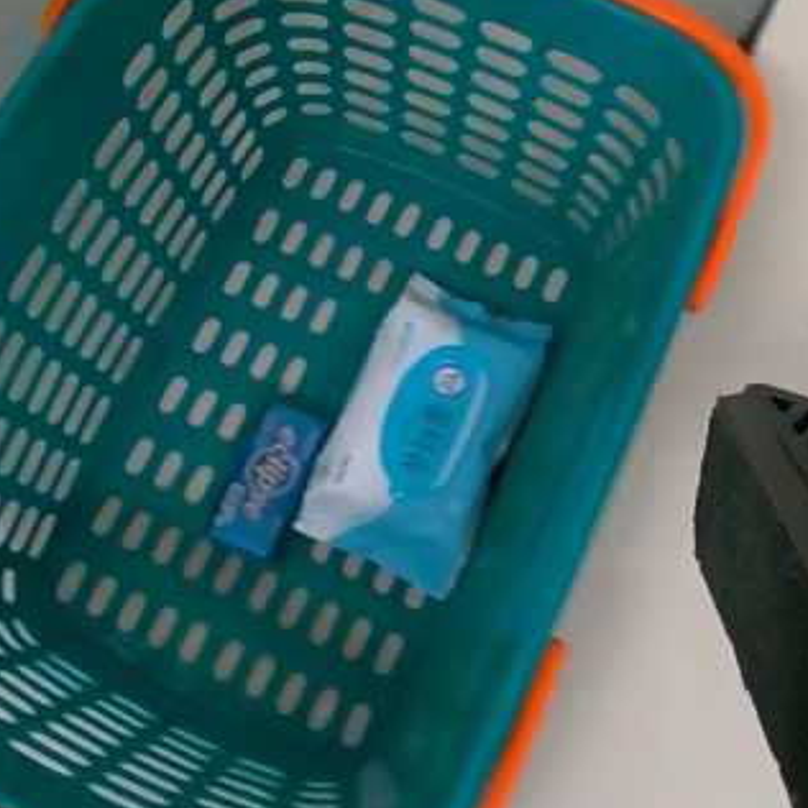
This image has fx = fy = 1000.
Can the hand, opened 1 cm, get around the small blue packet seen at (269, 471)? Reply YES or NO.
NO
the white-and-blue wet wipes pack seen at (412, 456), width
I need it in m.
0.079 m
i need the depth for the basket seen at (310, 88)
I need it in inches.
21.7 in
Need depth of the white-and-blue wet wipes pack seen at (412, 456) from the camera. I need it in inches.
19.1 in
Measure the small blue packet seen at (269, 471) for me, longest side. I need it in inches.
2.9 in
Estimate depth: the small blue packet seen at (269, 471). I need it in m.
0.510 m
